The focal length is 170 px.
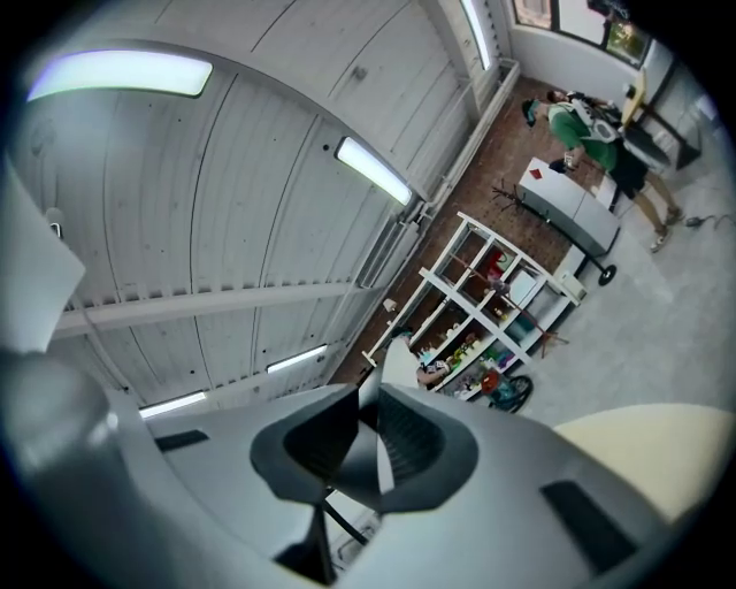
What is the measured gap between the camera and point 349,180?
5.473 ft

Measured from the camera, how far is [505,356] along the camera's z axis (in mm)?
2015

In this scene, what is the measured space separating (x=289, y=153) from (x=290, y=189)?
316 mm

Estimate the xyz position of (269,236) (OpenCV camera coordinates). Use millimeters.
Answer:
(-1018, -628, 1506)

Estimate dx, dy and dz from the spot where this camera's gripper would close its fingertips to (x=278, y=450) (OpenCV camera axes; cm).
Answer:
(-3.6, 1.7, -4.8)

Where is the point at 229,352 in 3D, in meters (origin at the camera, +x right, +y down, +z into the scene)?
(-2.043, 0.755, 1.995)

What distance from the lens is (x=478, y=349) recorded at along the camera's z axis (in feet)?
7.463

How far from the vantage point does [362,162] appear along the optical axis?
1.229 m

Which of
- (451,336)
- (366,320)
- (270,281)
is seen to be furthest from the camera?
(366,320)

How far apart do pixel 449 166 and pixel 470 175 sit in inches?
18.11

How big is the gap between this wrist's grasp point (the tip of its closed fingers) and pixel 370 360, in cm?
337.3

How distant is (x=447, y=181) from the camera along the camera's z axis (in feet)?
7.504

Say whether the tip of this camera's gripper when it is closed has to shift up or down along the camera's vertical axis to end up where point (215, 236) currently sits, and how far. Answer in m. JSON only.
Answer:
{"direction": "up", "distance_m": 0.590}

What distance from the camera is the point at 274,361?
2973 millimetres

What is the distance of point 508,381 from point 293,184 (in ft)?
9.767

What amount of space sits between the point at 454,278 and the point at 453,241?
0.814 m

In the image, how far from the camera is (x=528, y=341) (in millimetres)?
1819

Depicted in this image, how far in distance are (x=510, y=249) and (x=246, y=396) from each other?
557.9 cm

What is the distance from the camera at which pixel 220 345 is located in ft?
5.943

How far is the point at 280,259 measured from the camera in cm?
176.9

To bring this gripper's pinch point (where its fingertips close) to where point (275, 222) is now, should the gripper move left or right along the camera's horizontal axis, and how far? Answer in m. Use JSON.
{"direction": "left", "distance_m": 0.924}

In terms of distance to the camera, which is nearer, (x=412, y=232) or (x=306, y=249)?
(x=306, y=249)

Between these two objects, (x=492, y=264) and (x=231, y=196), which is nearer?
(x=231, y=196)

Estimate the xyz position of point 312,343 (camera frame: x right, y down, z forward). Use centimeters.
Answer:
(-131.3, 95.2, 358.7)

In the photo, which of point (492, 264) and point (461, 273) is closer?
point (492, 264)

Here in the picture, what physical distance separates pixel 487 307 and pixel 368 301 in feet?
8.024

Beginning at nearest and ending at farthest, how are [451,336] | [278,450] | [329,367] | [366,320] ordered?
[278,450] → [451,336] → [366,320] → [329,367]
